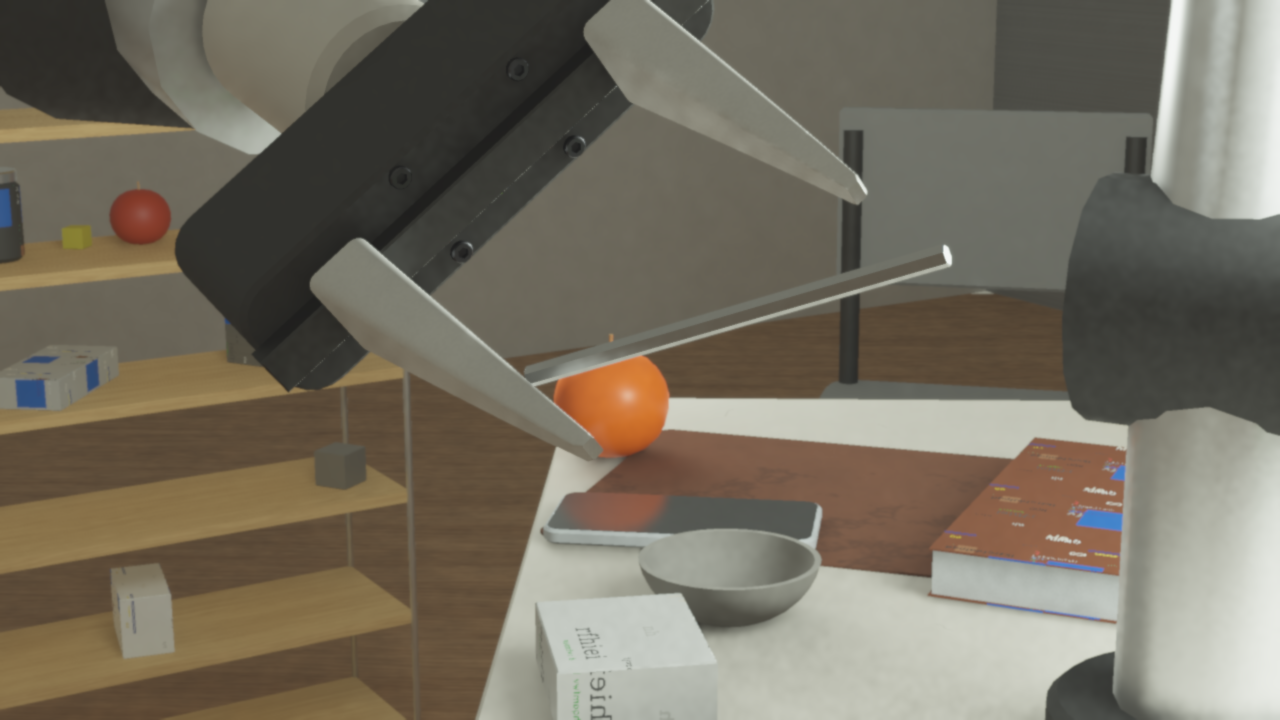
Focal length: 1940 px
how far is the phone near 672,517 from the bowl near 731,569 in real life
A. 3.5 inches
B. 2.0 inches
A.
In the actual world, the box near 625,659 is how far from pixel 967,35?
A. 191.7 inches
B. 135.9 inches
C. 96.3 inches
A.
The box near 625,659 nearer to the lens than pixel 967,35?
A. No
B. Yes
B.
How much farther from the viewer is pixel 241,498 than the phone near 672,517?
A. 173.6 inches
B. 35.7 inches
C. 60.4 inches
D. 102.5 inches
C.
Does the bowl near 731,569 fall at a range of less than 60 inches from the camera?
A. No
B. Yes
B.
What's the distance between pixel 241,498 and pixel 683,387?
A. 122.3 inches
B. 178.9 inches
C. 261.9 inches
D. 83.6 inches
D.
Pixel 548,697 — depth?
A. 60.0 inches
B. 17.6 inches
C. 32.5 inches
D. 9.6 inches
C.
